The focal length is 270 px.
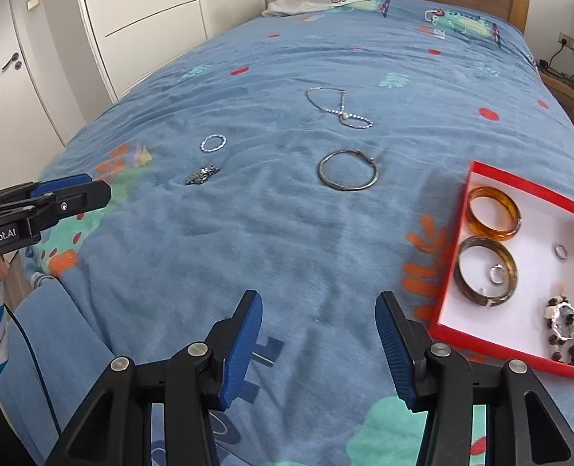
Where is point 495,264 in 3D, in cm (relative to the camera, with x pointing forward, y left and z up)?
(21.0, -20.3, -3.3)

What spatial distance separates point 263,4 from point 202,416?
233.3cm

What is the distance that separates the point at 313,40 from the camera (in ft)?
2.205

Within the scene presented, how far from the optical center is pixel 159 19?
96.4cm

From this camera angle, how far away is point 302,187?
302 millimetres

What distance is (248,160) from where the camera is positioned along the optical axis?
350 mm

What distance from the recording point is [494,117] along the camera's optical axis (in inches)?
14.14

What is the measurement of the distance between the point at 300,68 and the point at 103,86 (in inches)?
39.63

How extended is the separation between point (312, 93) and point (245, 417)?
47.4 centimetres

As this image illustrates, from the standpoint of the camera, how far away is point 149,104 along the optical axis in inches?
21.62

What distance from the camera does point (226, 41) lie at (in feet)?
2.712

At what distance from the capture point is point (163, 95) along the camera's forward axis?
0.561 meters

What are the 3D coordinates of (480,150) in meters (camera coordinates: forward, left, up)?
(0.305, -0.272, 0.118)

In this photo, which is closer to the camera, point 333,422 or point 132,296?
point 333,422

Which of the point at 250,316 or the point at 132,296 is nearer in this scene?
the point at 250,316

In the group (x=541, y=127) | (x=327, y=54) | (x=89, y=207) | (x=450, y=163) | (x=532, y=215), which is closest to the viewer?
(x=89, y=207)

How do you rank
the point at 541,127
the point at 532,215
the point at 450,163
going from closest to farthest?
the point at 532,215 < the point at 450,163 < the point at 541,127

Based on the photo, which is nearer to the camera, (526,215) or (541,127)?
(526,215)

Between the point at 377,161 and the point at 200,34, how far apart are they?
5.118ft

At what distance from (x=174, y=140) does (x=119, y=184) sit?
0.394ft

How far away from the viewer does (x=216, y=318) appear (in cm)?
23.3

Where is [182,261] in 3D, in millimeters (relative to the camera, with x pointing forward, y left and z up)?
(277, 112, -30)

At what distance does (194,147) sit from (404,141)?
30.9 centimetres
